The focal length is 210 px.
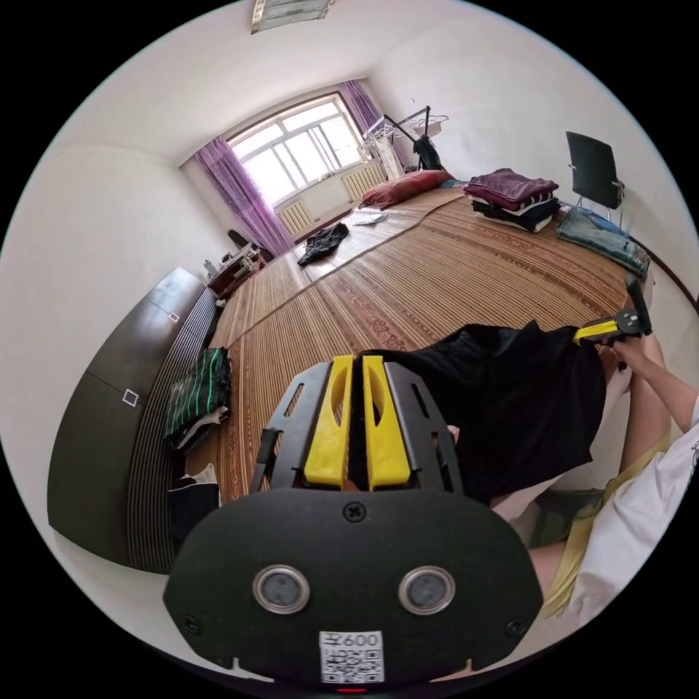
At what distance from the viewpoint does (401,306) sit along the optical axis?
677 mm

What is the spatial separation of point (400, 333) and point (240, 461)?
2.184ft

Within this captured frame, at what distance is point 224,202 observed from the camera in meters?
2.93

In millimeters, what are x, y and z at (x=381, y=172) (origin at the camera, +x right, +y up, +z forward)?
(632, 4070, 3511)

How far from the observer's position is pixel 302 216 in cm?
384.1

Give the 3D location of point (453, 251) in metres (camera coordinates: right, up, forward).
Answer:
(0.418, 0.430, 0.735)

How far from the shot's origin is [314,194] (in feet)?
11.83

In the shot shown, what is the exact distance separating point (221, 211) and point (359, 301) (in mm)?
4433

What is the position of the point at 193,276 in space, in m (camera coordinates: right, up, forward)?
(-1.702, 0.834, 1.692)

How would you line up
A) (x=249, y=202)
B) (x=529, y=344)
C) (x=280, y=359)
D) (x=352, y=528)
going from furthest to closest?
(x=249, y=202) → (x=280, y=359) → (x=529, y=344) → (x=352, y=528)

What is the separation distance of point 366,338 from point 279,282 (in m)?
0.97

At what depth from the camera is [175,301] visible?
50.41 inches

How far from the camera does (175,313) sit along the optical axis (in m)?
1.23

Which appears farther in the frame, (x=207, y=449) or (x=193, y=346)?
(x=193, y=346)

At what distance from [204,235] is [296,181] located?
231.6 centimetres

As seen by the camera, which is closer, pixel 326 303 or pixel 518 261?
pixel 518 261

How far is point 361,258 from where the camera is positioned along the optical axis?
3.303 ft

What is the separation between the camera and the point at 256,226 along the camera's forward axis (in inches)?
135.76

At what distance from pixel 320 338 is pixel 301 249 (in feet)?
4.15

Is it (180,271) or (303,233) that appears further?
(303,233)

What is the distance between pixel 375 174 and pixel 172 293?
4.67 meters

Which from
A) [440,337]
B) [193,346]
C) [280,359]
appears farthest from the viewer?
[193,346]

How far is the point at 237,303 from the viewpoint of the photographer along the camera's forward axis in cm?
153.7
